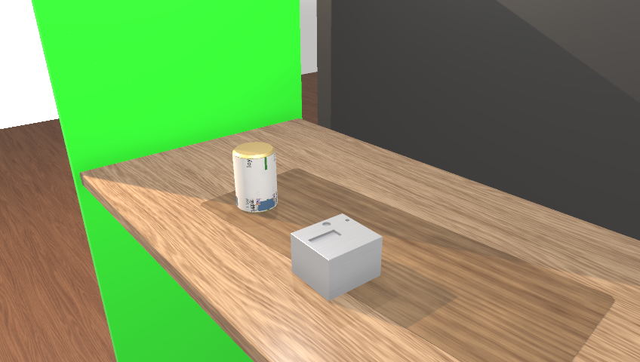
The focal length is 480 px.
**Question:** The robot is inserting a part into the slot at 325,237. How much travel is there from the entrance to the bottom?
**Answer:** 0.4cm.

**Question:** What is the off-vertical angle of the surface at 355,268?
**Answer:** 0 degrees.

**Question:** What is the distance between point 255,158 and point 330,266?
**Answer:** 27.2cm.

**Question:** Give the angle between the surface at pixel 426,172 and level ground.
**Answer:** 0 degrees.

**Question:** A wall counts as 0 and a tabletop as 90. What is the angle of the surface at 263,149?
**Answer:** 89 degrees.

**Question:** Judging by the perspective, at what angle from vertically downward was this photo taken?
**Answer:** 66 degrees.

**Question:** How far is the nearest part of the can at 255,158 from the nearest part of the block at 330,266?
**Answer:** 17.4cm.

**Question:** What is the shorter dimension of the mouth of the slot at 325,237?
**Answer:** 1.8cm.

